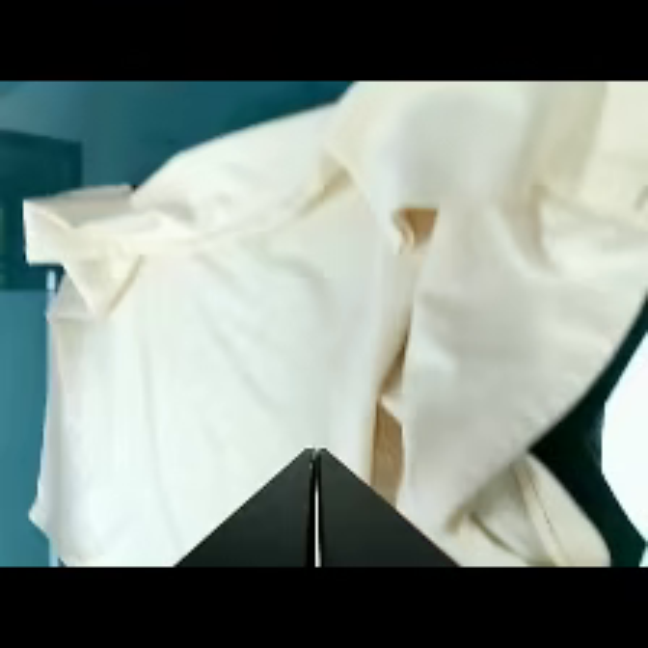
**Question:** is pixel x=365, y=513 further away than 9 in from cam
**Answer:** No.

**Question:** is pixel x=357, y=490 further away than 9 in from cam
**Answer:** No.

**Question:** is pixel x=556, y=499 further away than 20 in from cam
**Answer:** No.

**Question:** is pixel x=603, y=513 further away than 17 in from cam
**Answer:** No.

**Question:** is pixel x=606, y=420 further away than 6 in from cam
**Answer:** Yes.

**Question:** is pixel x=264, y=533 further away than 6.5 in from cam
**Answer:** No.

